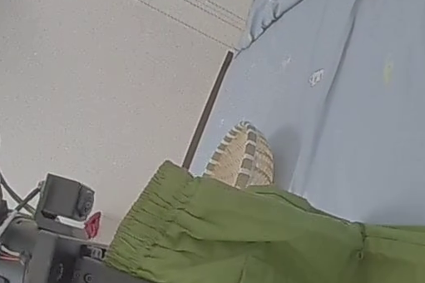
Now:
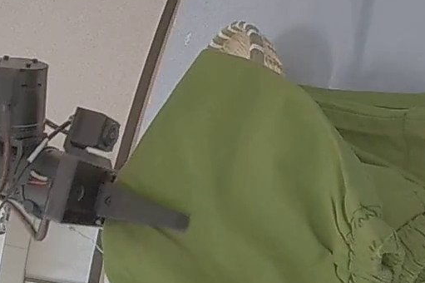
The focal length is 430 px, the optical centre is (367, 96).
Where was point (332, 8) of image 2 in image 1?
[307, 115]
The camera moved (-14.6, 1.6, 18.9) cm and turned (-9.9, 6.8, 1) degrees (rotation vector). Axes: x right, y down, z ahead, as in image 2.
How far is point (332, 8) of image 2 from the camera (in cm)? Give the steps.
Match in image 1: (307, 115)
Lens distortion: small
With the camera's turn undone = (307, 115) rotated by (9.9, -6.8, -1) degrees = (253, 41)
Shift in x = 253 - 332 = -79 px
Pixels from centre = 253 - 367 = -114 px
Depth = (focal length * move right - pixels from centre * move ahead) / shift = (430 * (-14.6) - (-114) * 18.9) / (-79) = (-6278 - (-2154.6)) / (-79) = -4123.4 / (-79) = 52.2 cm
